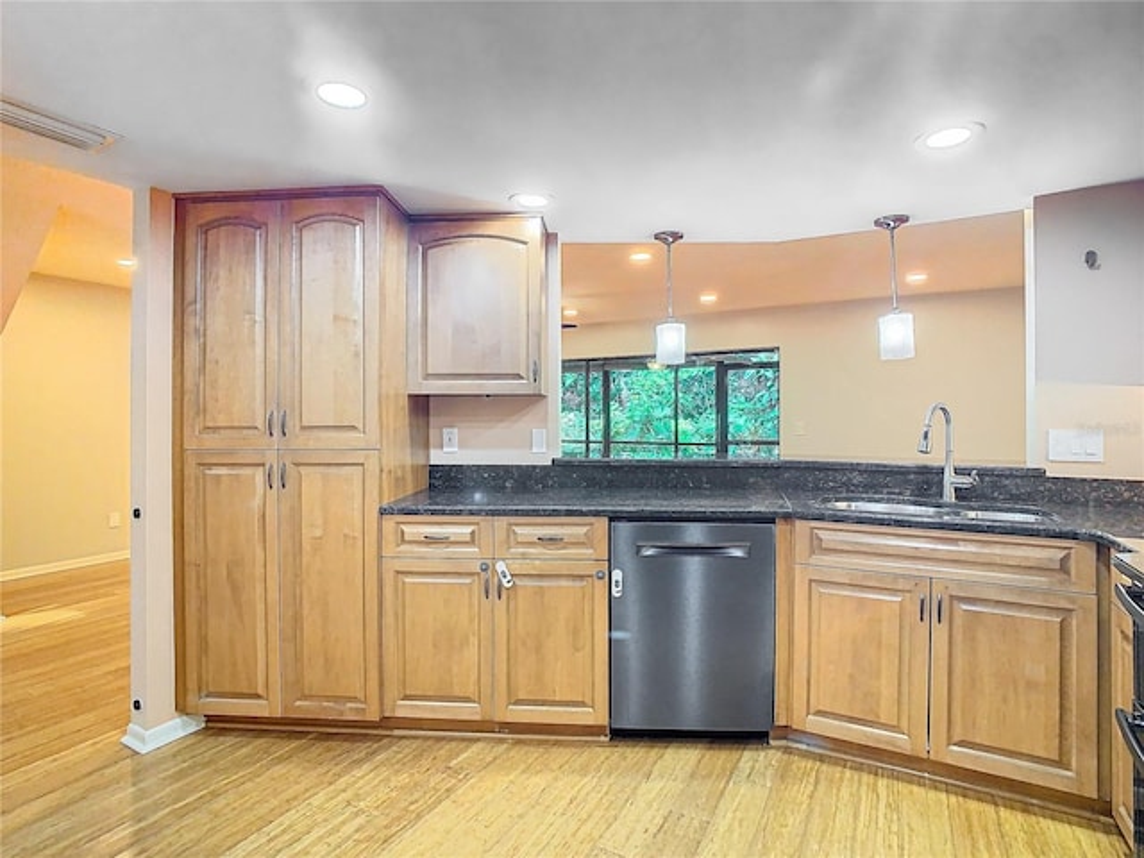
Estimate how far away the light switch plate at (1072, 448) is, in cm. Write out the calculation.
Endpoints: (1047, 445), (1104, 445)
Real size: about 22.5 cm
Size in the image = 1104 - 1047 = 57 px
Focal length: about 630 px
Depth = focal length * real size / size in the image = 630 * 22.5 / 57 = 248.7 cm
